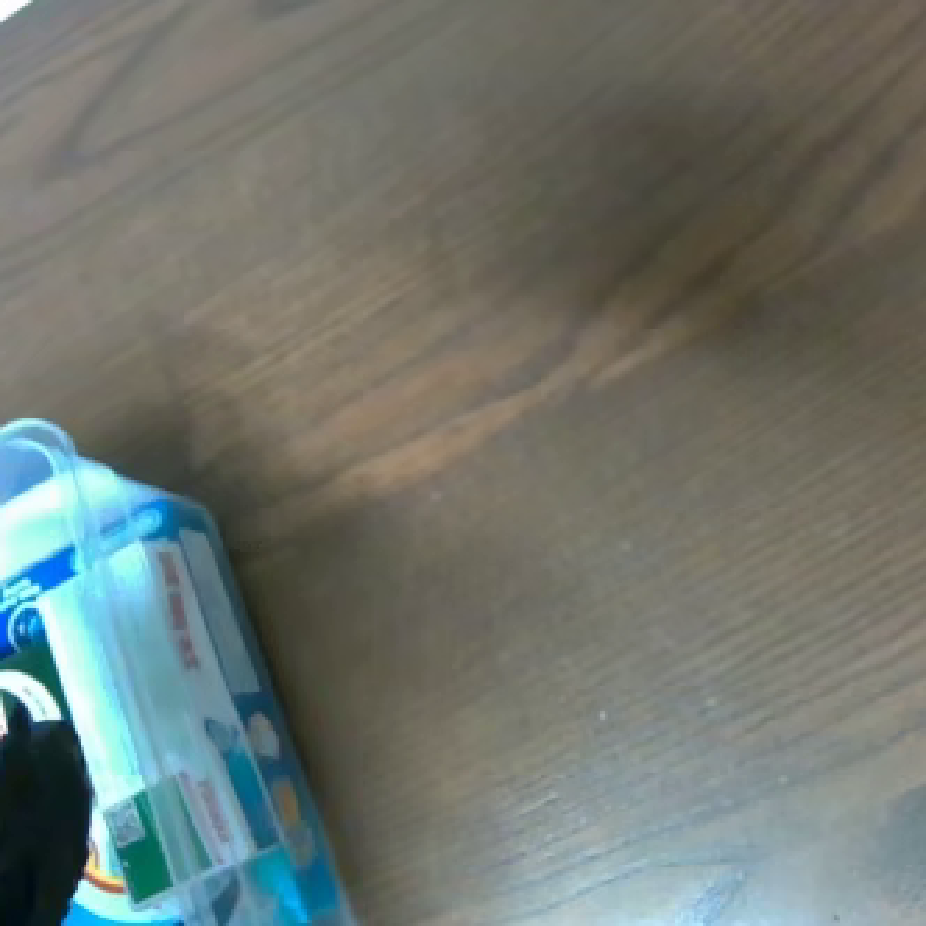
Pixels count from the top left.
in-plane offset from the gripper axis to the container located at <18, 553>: left 194 mm / down 97 mm
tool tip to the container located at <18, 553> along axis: 220 mm
